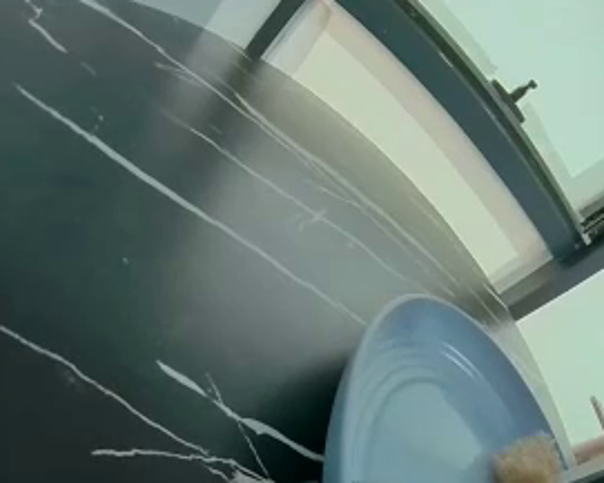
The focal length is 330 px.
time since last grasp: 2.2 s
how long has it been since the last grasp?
it's been 2.2 seconds since the last grasp.
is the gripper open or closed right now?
i can't tell, since the gripper isn't visible in the photo.
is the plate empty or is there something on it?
something small and tan on it
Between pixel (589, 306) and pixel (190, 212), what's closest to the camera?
pixel (190, 212)
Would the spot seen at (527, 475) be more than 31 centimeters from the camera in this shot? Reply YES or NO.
NO
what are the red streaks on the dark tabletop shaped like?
the streaks are white, thin jagged lines
